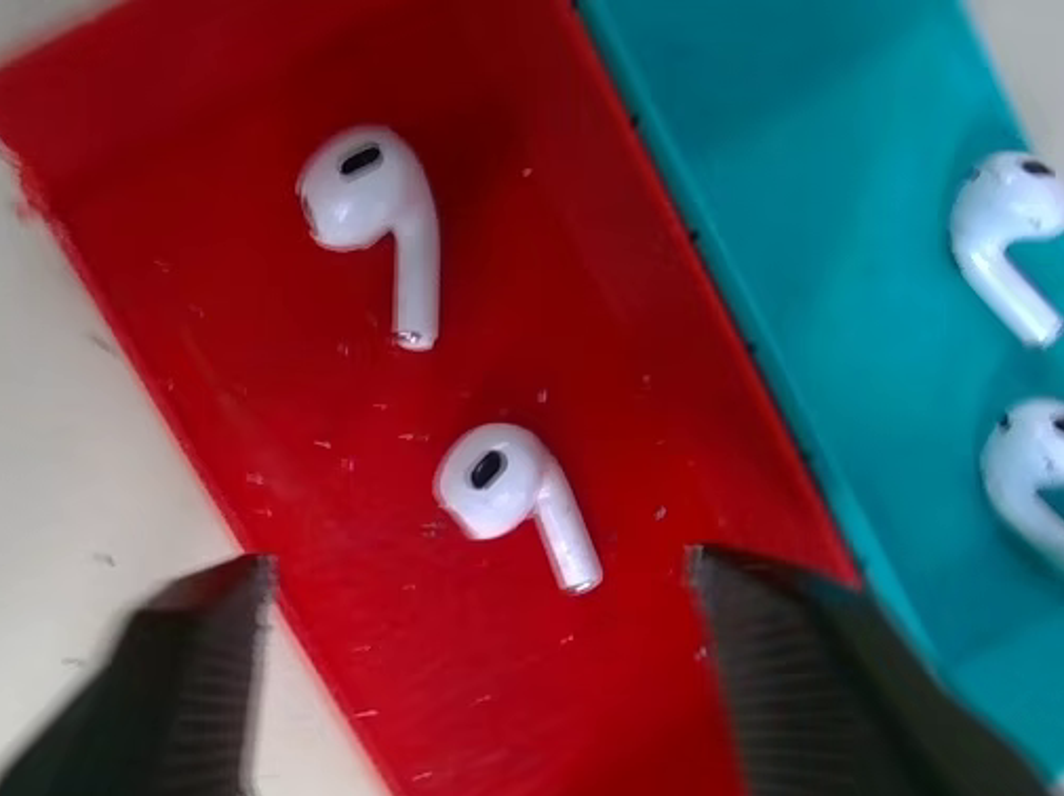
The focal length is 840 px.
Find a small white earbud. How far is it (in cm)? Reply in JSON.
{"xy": [1046, 443], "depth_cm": 14.8}
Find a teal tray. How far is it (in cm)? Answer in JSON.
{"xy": [850, 194], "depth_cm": 14.5}
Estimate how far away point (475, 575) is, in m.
0.147
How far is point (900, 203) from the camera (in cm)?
14.8
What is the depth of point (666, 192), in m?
0.119
